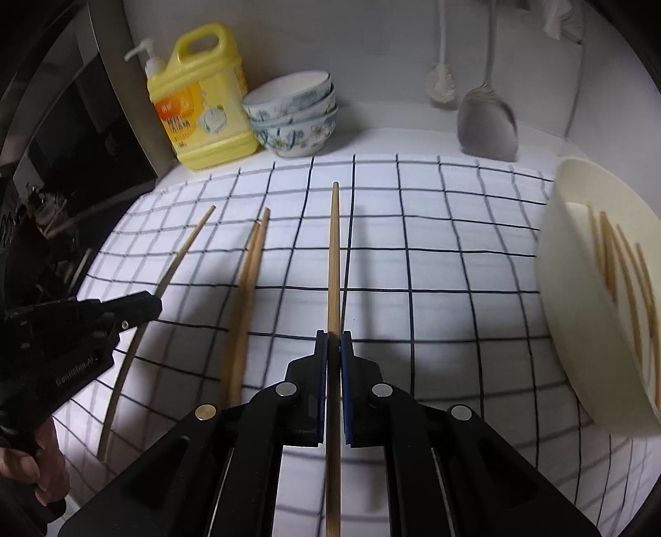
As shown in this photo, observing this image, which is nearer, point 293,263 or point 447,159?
point 293,263

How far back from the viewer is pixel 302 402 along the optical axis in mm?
73

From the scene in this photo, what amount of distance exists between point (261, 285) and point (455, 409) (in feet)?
0.541

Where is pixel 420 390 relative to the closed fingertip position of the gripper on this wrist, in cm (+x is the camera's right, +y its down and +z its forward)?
(5.3, 2.9, 0.9)

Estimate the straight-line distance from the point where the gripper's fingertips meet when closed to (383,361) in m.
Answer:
0.041

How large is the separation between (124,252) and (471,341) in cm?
38.8

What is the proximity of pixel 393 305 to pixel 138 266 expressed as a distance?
27.5cm

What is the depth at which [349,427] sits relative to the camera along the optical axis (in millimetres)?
66

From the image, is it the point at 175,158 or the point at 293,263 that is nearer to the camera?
the point at 293,263

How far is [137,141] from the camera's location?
27.8cm

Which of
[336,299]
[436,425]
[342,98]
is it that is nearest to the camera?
[436,425]

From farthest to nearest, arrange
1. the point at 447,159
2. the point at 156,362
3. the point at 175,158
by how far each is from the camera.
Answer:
the point at 175,158 > the point at 447,159 > the point at 156,362

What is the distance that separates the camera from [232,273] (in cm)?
20.6

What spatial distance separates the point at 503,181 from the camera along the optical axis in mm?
222

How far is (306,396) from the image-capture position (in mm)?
75

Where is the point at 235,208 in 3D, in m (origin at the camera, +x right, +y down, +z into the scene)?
(-0.104, -0.079, 0.254)

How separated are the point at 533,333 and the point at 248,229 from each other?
0.265 m

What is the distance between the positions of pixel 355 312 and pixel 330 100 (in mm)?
246

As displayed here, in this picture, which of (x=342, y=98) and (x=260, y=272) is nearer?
(x=260, y=272)

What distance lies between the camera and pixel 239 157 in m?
0.327

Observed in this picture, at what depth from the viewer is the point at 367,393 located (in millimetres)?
76

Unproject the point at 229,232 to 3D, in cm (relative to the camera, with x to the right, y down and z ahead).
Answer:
(-10.1, -4.8, 23.6)

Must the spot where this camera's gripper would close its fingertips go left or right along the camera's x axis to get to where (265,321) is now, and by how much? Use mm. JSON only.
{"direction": "left", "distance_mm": 49}

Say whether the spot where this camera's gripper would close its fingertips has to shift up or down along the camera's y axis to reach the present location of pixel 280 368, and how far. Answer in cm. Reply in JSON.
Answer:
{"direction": "down", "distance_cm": 2.0}

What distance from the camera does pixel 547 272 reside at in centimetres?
13.9

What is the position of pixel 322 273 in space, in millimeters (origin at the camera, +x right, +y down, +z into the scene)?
(-7, -6, 195)

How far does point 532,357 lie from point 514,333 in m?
0.024
